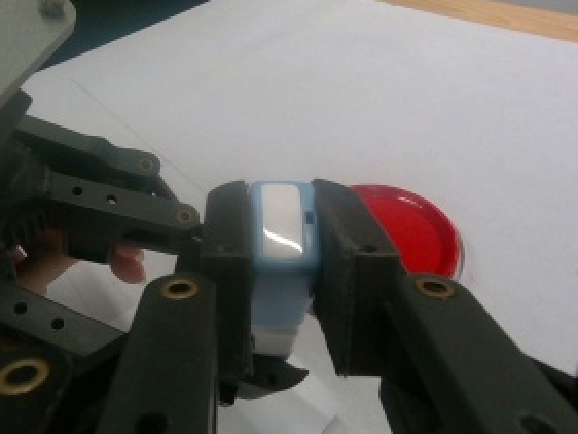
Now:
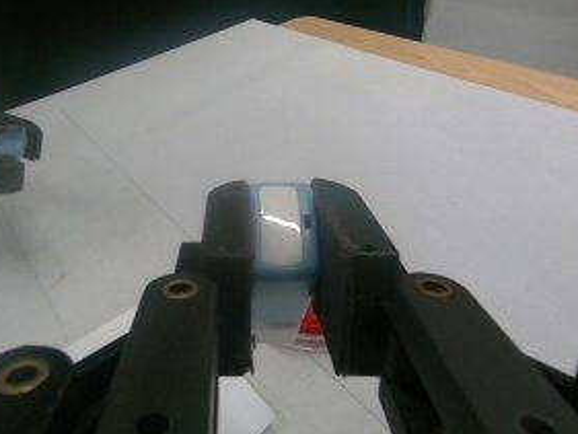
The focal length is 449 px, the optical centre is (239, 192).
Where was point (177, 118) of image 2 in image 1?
[195, 81]
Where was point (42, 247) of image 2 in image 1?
hidden
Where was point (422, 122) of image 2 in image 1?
[466, 76]
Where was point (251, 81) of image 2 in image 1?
[273, 40]
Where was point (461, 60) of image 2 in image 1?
[500, 11]
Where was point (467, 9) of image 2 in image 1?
out of view
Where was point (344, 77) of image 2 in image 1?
[374, 31]
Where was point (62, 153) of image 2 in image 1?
[74, 121]
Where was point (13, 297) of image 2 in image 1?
hidden
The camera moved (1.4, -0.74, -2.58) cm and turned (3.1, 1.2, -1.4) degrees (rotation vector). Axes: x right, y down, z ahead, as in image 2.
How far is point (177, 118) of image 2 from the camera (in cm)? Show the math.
Same point in image 1: (195, 81)
Lens distortion: small
Without the rotation = (195, 81) rotated by (-3.1, -1.2, 1.4) degrees = (188, 105)
Disparity in y = 105 - 118 = -13 px
Pixels from centre = 105 - 192 = -87 px
Depth = (focal length * move down - pixels from centre * move ahead) / disparity = (449 * (-0.74) - (-87) * (-2.58)) / (-13) = (-332.26 - 224.46) / (-13) = -556.72 / (-13) = 42.8 cm
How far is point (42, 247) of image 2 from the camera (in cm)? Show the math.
Same point in image 1: hidden, so can't triangulate
Depth ~ 30.4 cm
